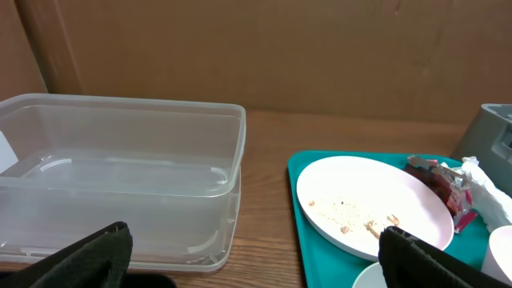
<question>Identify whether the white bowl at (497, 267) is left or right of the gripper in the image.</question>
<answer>right</answer>
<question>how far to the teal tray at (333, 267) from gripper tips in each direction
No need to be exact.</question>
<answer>right: 0.08 metres, down: 0.16 metres, forward: 0.11 metres</answer>
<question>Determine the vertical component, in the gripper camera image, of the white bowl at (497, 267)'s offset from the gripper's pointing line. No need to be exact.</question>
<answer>down: 0.12 metres</answer>
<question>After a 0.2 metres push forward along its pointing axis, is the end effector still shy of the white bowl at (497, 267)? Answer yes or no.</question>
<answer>no</answer>
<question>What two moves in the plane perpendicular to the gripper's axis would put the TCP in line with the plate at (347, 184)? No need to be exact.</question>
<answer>right: 0.13 metres, down: 0.15 metres</answer>
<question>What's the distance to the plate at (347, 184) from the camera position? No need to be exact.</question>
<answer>approximately 0.38 metres</answer>
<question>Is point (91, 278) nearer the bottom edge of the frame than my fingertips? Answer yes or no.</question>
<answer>yes</answer>
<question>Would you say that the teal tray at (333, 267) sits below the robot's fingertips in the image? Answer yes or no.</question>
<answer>yes</answer>
